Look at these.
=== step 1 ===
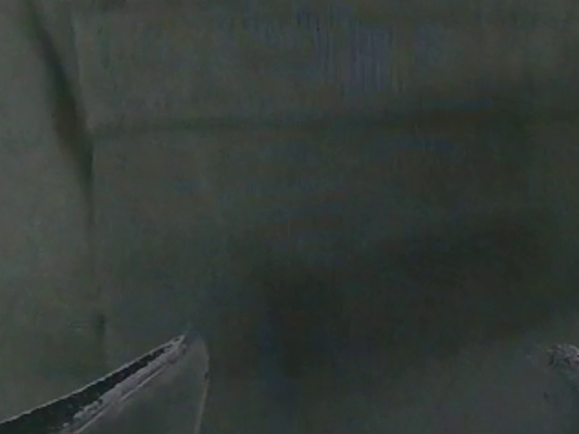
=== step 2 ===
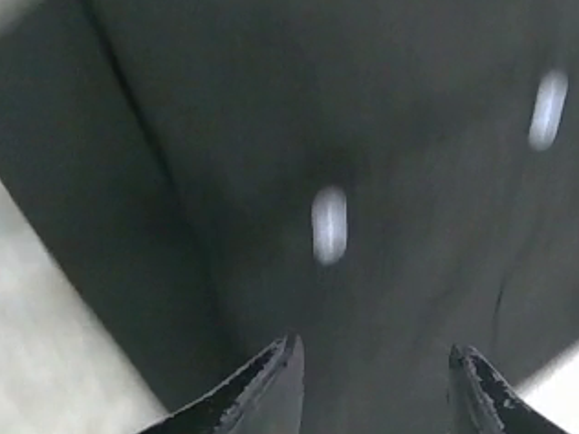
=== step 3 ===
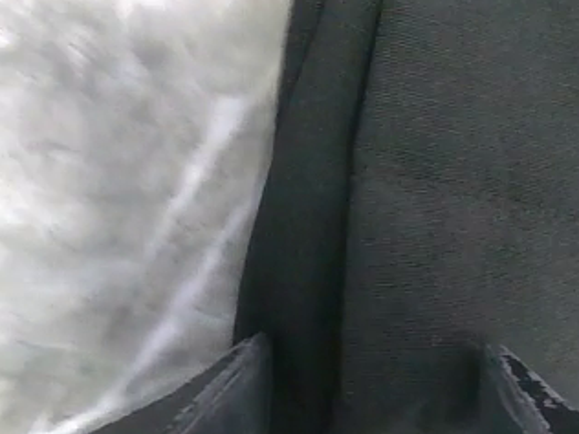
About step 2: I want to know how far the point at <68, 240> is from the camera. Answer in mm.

207 millimeters

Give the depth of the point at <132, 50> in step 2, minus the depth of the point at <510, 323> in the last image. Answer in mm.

55 millimeters

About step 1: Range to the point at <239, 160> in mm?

219 millimeters

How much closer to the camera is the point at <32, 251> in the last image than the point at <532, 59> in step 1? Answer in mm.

87 millimeters

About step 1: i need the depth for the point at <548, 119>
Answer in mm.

220 millimeters

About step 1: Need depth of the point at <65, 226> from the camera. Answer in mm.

220 millimeters

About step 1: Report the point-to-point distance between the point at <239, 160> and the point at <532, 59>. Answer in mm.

96 millimeters

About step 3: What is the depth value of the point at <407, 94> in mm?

132 millimeters

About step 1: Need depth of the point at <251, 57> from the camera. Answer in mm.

216 millimeters

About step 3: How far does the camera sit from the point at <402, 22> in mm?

129 millimeters

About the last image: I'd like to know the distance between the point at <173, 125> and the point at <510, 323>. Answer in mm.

78 millimeters

